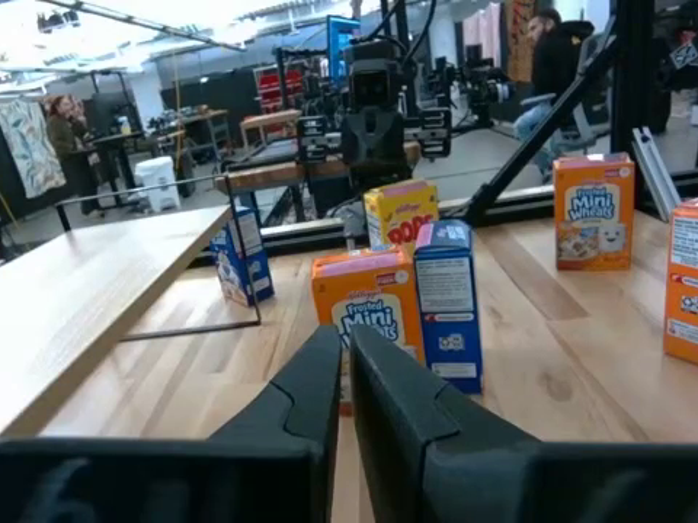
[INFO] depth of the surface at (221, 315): 59.5cm
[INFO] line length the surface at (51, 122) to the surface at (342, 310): 476.8cm
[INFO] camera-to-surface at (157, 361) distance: 50.7cm
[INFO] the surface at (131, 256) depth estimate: 37.1cm
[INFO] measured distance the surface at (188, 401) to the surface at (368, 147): 32.1cm
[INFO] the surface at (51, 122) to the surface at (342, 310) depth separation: 370.2cm
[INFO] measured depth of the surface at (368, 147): 51.9cm
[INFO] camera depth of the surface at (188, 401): 42.7cm
